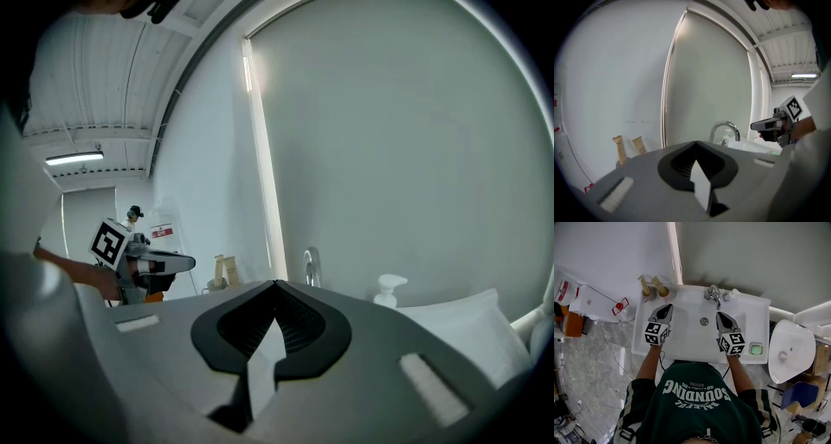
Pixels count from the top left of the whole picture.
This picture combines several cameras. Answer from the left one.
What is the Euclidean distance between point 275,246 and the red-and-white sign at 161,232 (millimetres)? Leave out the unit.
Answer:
1074
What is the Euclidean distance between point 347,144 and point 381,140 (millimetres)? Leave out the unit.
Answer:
109
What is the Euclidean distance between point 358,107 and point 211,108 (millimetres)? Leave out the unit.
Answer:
715
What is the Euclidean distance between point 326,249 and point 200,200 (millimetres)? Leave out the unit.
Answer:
689
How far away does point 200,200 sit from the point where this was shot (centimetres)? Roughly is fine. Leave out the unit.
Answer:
67
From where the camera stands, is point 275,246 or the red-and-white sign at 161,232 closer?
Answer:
point 275,246
